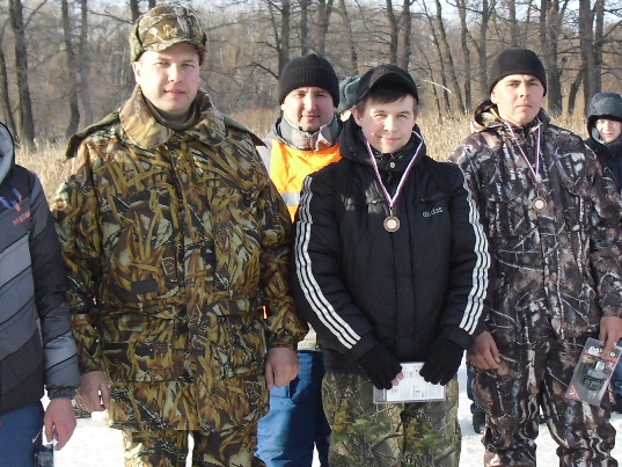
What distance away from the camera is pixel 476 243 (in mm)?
2978

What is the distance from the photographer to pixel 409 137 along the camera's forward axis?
3052mm

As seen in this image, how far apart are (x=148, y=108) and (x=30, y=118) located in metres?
28.4

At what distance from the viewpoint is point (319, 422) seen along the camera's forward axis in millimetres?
3440

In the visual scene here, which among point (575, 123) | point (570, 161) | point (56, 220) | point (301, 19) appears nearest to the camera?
point (56, 220)

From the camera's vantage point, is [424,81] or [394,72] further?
[424,81]

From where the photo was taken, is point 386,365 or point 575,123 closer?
point 386,365

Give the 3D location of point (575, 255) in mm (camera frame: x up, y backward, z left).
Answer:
(-80, -3174, -977)

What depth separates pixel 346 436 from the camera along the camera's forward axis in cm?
296

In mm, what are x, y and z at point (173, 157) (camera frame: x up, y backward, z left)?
(234, -2773, 424)

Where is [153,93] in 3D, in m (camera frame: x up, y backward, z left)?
(0.43, -2.79, 0.48)

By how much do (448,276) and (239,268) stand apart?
2.38 feet

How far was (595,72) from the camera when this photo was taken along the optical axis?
1231 inches

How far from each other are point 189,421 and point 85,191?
770 mm

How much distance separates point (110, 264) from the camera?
2.70m

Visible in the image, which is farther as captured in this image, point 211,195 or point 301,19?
point 301,19

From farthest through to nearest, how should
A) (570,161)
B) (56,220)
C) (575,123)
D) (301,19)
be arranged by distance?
(301,19)
(575,123)
(570,161)
(56,220)

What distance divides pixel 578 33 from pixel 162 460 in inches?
1264

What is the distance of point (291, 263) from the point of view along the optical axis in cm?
299

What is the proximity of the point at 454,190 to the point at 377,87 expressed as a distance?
440mm

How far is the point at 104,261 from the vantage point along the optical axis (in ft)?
8.92

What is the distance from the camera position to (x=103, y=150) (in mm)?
2767

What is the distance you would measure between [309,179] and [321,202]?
11cm
